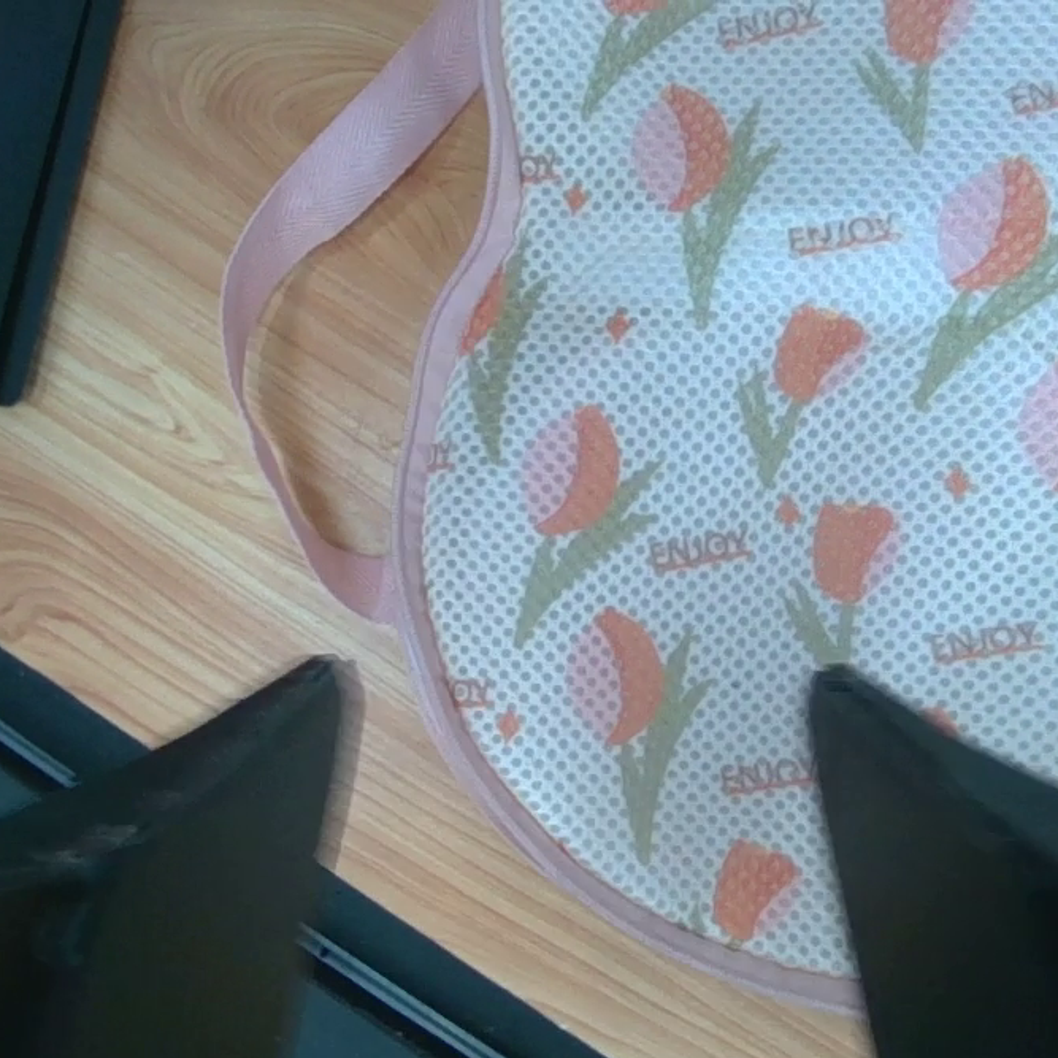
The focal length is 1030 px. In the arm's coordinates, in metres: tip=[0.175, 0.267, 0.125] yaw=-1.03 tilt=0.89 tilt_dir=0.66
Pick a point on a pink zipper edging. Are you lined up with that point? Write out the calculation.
Pink zipper edging: at (817, 989)
Spot straight below the gripper: (628, 645)
Offset right in the picture ≈ 0.042 m
Offset up in the picture ≈ -0.082 m
Picture right, in the arm's axes = (cos(yaw), sin(yaw)) = (cos(-1.03), sin(-1.03)) = (0.515, -0.857)
Picture up, in the arm's axes = (-sin(yaw), cos(yaw)) = (0.857, 0.515)
Move = offset right × picture right + offset up × picture up = 0.042 × (0.515, -0.857) + (-0.082) × (0.857, 0.515) = (-0.049, -0.078) m
Goal = tip + move = (0.175, 0.267) + (-0.049, -0.078) = (0.126, 0.189) m
Length of the move = √((-0.049)² + (-0.078)²) = 0.092 m
Lined up (within 0.02 m)? 0.092 ≥ 0.02, so no
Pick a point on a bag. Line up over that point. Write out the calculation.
Bag: at (838, 346)
Spot straight below the gripper: (628, 645)
Offset right in the picture ≈ 0.047 m
Offset up in the picture ≈ 0.066 m
Picture right, in the arm's axes = (cos(yaw), sin(yaw)) = (cos(-1.03), sin(-1.03)) = (0.515, -0.857)
Picture up, in the arm's axes = (-sin(yaw), cos(yaw)) = (0.857, 0.515)
Move = offset right × picture right + offset up × picture up = 0.047 × (0.515, -0.857) + 0.066 × (0.857, 0.515) = (0.081, -0.006) m
Goal = tip + move = (0.175, 0.267) + (0.081, -0.006) = (0.256, 0.261) m
Length of the move = √(0.081² + (-0.006)²) = 0.081 m
Lined up before moving (within 0.02 m)? 0.081 ≥ 0.02, so no
